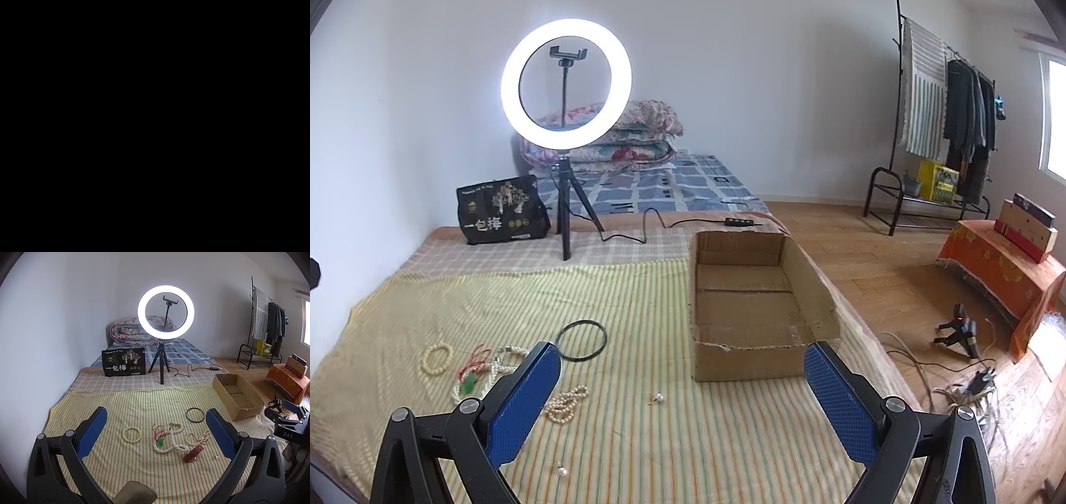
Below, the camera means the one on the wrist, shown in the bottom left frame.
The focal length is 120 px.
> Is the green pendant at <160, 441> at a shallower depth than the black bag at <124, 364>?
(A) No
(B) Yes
(B)
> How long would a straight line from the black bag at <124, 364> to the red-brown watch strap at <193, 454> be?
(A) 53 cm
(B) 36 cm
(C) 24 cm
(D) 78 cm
(A)
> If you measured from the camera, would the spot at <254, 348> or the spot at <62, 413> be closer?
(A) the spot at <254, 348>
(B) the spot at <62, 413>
(B)
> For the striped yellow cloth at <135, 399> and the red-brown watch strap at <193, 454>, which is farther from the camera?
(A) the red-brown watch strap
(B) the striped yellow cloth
(B)
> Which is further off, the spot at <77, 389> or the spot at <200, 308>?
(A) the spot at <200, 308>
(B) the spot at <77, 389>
(A)
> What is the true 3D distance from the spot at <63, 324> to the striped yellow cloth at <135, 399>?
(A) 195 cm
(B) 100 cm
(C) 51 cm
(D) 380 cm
(C)
